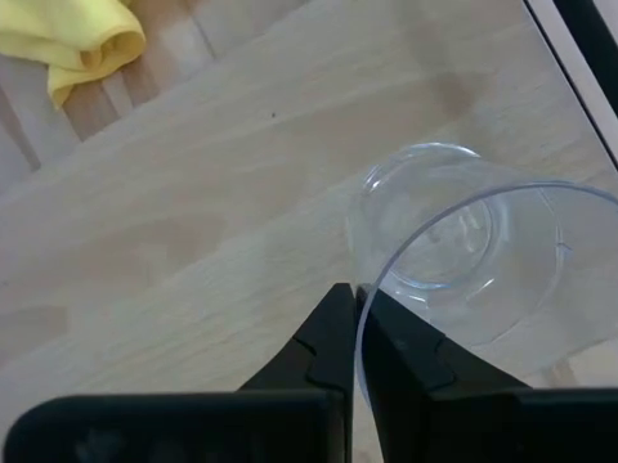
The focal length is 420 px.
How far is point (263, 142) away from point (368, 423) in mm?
143

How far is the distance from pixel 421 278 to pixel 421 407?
0.12 meters

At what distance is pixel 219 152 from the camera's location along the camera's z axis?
8.02 inches

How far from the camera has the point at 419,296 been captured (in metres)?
0.18

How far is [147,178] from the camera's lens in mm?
210

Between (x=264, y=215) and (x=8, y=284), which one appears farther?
(x=8, y=284)

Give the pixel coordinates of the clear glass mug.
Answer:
(507, 270)

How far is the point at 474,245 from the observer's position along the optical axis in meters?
0.17

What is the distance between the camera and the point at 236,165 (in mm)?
202

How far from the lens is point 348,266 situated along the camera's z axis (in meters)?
0.20

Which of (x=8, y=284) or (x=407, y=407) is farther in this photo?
(x=8, y=284)

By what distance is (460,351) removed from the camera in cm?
7.0

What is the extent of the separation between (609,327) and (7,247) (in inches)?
11.61

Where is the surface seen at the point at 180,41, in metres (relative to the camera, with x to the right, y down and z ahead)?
(-0.109, -0.162, 0.361)

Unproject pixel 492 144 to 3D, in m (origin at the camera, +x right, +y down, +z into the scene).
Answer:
(0.081, -0.039, 0.183)

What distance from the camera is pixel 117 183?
21.3cm

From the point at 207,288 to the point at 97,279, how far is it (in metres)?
0.06

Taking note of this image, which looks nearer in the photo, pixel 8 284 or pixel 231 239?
pixel 231 239
